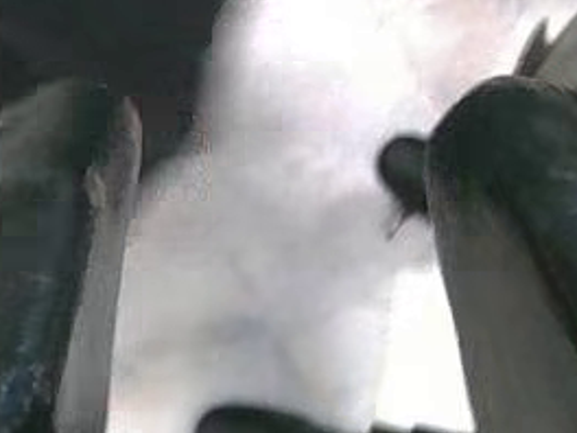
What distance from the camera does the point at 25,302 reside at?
6.1 centimetres

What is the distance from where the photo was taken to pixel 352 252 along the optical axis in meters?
0.793

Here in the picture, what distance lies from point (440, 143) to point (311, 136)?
707mm

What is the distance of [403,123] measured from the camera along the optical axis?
0.826 metres

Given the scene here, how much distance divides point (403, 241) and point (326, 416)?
0.165m

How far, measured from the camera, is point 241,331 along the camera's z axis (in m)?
0.768

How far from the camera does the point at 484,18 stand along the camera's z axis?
864 mm

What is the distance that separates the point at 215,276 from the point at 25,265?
711 mm

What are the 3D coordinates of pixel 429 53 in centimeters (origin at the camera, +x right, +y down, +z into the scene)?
(13.4, -15.7, 84.6)

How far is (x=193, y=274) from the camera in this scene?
0.769m

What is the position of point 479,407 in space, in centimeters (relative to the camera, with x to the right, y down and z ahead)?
(1.9, 1.9, 9.4)

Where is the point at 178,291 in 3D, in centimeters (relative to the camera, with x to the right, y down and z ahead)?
(-9.7, 6.4, 76.5)

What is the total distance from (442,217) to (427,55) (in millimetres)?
765

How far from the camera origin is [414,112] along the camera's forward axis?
32.66 inches

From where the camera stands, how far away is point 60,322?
6.2 cm

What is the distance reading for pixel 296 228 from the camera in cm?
78.9
